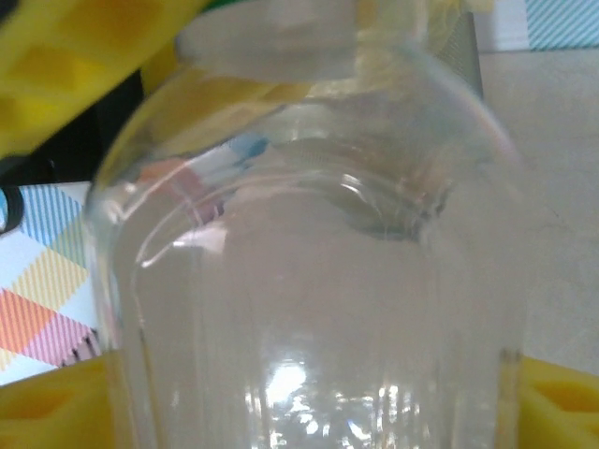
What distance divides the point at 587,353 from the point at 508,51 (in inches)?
17.60

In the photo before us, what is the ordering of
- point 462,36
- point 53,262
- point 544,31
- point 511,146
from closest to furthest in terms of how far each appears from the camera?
point 462,36 < point 511,146 < point 544,31 < point 53,262

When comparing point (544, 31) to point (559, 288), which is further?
point (544, 31)

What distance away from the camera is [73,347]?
0.676 metres

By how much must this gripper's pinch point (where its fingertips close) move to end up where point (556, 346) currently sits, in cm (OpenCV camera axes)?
(21.6, 6.5, 21.0)

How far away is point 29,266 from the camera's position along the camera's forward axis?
0.589 metres

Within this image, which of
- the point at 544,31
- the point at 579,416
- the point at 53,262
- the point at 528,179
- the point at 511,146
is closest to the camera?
the point at 579,416

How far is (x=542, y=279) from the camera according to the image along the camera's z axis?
1.107 feet

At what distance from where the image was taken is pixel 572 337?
301 mm

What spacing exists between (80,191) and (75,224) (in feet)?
0.194

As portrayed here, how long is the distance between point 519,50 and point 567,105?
0.150 m

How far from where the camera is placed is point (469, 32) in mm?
295

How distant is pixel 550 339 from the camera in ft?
1.008

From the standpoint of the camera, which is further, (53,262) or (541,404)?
(53,262)

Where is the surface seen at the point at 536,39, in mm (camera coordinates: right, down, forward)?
(337, -260, 507)

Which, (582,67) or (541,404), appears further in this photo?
(582,67)

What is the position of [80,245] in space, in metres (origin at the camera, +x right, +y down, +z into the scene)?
(-0.371, 0.034, 0.631)

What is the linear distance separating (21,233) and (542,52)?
81.2cm

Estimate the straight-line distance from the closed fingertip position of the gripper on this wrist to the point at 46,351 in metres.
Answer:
0.734

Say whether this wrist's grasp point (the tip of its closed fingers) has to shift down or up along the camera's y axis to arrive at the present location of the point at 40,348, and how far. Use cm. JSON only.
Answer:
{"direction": "down", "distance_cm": 18.0}

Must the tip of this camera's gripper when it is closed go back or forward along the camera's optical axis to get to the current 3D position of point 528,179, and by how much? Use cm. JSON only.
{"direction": "forward", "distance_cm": 31.1}

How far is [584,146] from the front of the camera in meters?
0.393

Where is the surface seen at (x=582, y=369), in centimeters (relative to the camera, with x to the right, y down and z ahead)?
(22.5, 11.2, 28.5)

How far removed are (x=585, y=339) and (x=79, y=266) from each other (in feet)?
2.311

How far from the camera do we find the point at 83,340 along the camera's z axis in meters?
0.683

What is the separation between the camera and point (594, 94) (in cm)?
42.3

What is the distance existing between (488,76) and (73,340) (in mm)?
827
